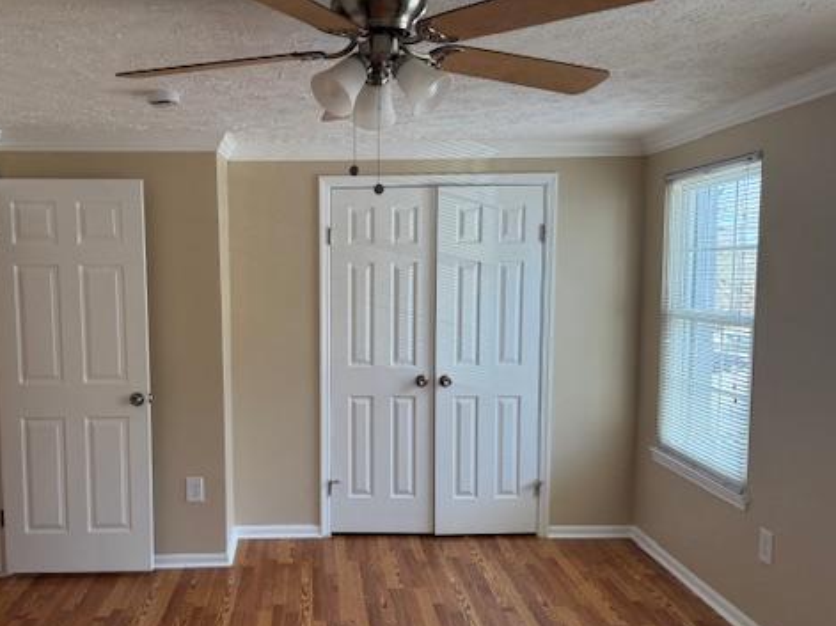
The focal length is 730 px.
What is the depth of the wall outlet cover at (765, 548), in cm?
293.8
